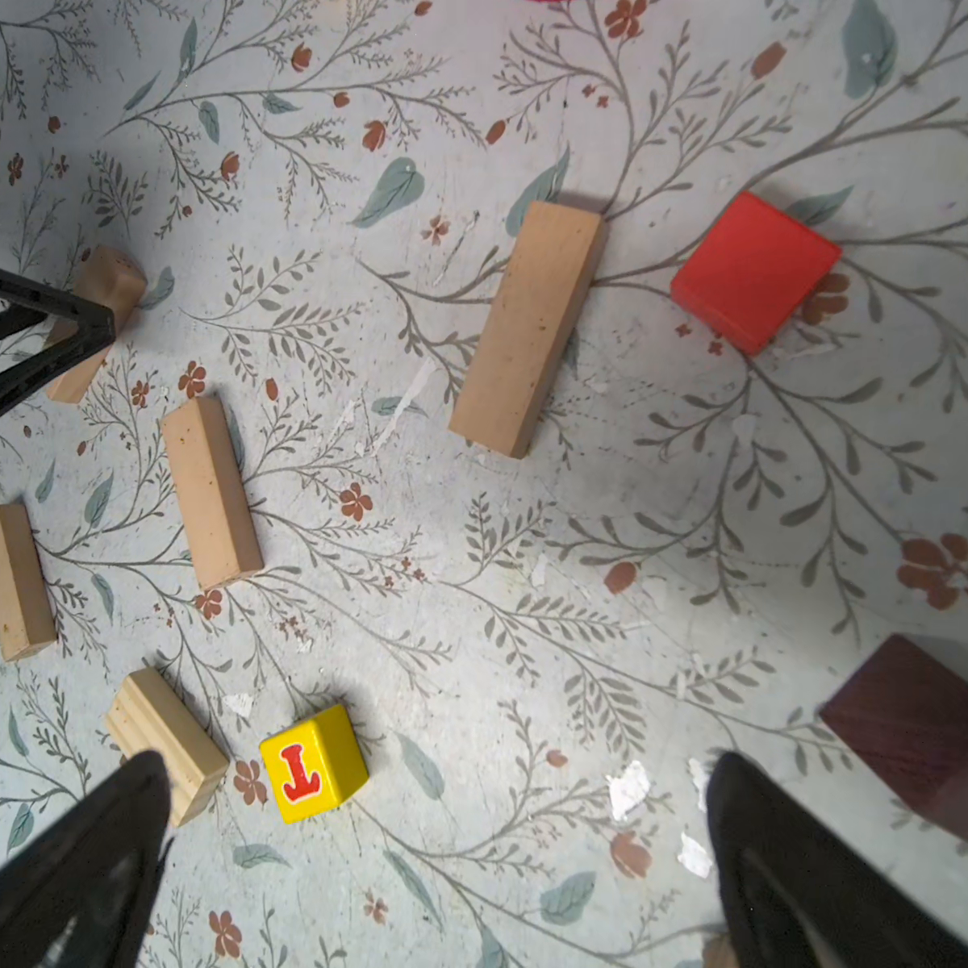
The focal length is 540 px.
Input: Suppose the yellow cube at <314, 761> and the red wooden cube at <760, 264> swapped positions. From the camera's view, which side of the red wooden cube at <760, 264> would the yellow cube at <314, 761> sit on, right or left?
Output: right
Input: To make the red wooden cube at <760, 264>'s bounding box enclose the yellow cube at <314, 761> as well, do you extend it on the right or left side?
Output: left
